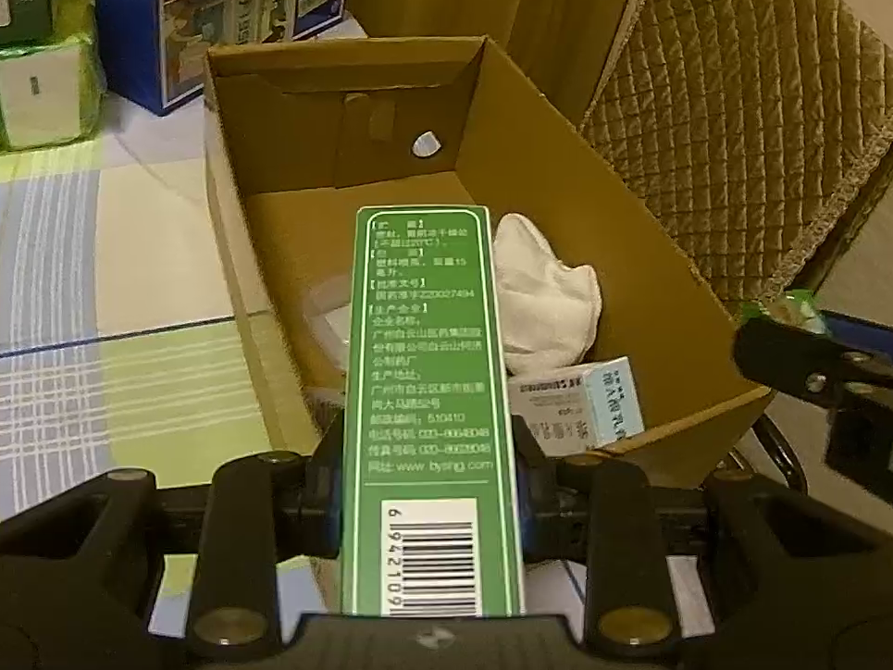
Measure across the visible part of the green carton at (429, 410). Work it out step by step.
Real span ≈ 2.9 cm
Opposite edges: (345, 413), (508, 409)
Span in the image = √((508 - 345)² + (413 - 409)²) = 163 px
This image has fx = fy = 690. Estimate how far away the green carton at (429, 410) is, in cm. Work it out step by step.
Depth = focal length · real span / span in the image = 690 · 2.9 / 163 = 12.3 cm
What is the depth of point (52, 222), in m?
0.461
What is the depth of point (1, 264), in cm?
42.3
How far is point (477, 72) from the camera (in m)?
0.517
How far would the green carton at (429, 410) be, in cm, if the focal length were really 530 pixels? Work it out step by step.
Depth = focal length · real span / span in the image = 530 · 2.9 / 163 = 9.4 cm
